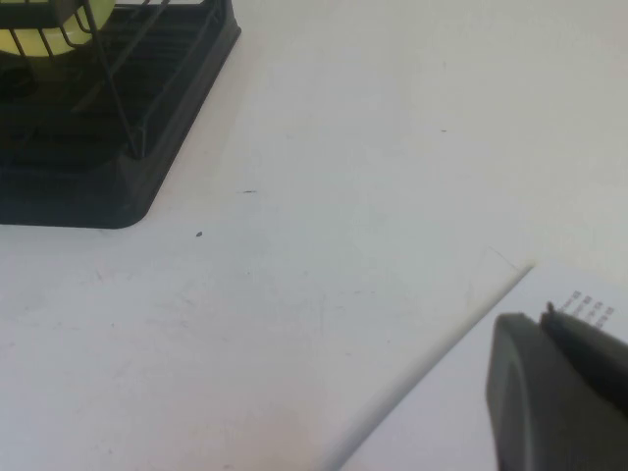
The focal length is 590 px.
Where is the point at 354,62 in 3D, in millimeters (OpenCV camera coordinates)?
(40, -148, 487)

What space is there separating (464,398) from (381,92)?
0.897ft

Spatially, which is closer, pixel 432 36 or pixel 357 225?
pixel 357 225

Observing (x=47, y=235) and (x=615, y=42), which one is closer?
(x=47, y=235)

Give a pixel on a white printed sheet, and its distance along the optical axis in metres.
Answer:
[461, 413], 0.238 metres

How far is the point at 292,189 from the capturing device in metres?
0.365

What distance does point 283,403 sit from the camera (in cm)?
24.8

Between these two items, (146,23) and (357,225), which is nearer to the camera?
(357,225)

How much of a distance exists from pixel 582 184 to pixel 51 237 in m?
0.308

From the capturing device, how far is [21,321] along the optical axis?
0.292 metres

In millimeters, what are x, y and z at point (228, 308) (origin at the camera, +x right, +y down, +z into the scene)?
(-39, 33, 293)

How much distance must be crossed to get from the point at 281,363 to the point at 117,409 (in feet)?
0.234

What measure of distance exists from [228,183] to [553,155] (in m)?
0.205

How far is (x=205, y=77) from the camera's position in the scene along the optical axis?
0.452 metres

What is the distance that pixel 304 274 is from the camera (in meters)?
0.308

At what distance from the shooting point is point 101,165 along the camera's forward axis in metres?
0.311

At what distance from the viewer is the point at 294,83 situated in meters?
0.467

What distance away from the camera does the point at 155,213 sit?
1.153 ft

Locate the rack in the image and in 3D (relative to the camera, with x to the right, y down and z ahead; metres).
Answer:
[79,187], at (-0.121, -0.029, 0.320)
